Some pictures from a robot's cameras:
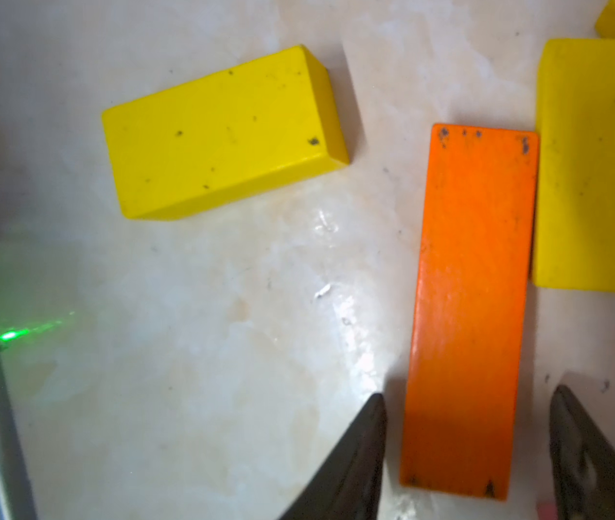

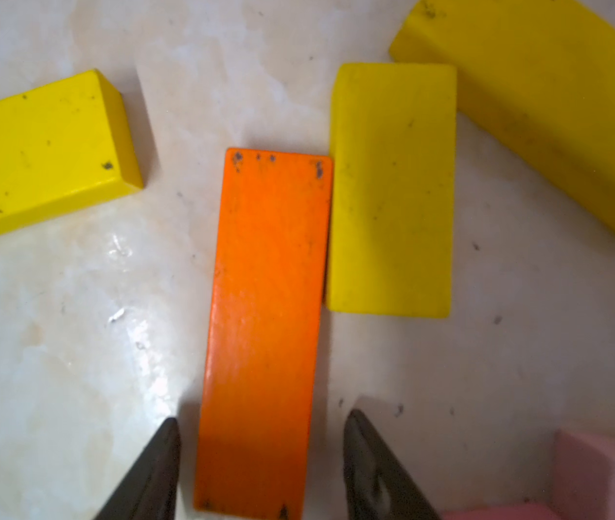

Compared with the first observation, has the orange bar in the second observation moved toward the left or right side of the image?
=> left
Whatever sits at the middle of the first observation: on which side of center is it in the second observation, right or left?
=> left
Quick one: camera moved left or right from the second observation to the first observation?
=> left
